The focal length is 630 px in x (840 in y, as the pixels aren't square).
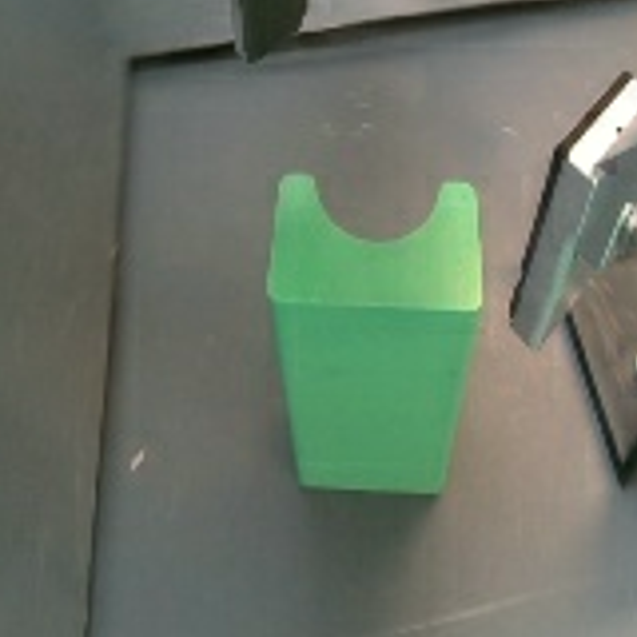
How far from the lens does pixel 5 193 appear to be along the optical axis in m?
0.265

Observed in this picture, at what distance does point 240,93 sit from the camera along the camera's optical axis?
0.352 metres

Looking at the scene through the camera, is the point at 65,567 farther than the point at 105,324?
No

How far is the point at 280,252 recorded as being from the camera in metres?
0.177

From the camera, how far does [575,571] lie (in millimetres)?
235

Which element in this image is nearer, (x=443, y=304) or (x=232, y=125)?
(x=443, y=304)

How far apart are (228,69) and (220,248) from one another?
99mm

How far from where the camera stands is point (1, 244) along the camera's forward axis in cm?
25.5

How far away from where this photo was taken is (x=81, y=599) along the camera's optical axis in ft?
0.759

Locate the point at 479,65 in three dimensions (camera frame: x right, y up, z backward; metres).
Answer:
(0.094, 0.111, -0.354)

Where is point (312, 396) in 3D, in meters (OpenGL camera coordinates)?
(-0.002, -0.019, -0.204)

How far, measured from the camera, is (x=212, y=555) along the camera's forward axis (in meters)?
0.245

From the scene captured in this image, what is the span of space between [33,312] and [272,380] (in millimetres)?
99

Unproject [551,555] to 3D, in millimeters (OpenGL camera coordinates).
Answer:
(90, -68, -238)

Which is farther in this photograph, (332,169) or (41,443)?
(332,169)

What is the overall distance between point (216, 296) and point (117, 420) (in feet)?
0.198

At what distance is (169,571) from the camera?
0.799ft

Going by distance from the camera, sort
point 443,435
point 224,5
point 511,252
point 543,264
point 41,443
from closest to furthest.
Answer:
point 543,264 < point 443,435 < point 41,443 < point 511,252 < point 224,5

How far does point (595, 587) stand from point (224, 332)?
0.564 feet

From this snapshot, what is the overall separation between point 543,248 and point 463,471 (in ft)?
0.480

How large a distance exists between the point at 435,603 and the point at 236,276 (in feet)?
0.465

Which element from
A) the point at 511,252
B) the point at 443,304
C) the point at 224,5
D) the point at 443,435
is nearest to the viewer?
the point at 443,304

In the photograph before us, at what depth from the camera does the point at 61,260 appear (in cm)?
27.4
